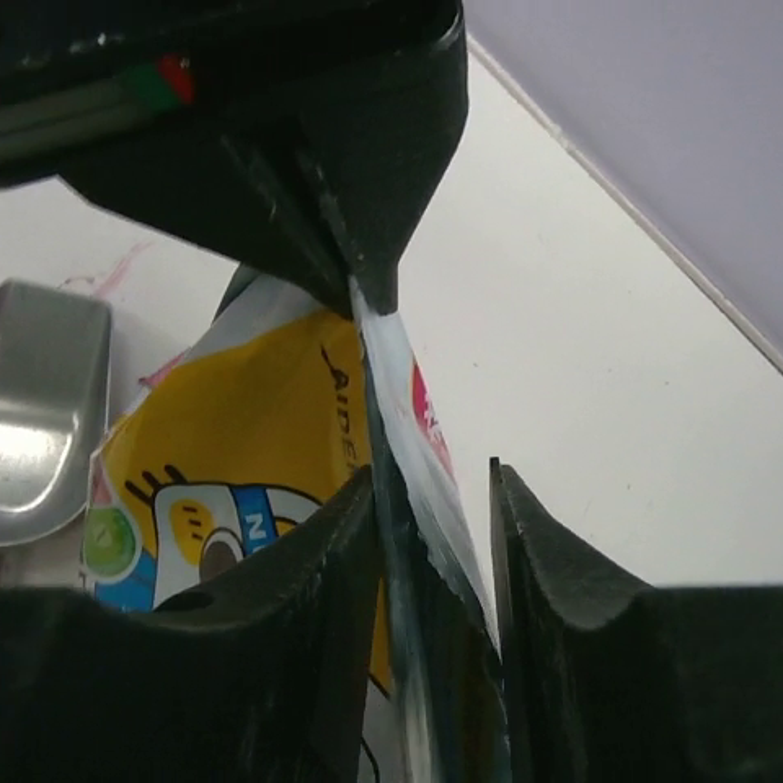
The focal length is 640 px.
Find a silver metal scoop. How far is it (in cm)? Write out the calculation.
Position in the image: (22, 398)
Endpoints: (17, 544), (26, 285)
Apparent size = √((26 - 17)² + (544 - 285)²) = 259 px
Physical size ≈ 13.5 cm
Distance = focal length · physical size / apparent size = 640 · 13.5 / 259 = 33.4 cm
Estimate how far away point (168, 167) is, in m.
0.079
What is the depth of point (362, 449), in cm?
16.8
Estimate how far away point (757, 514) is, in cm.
63.9
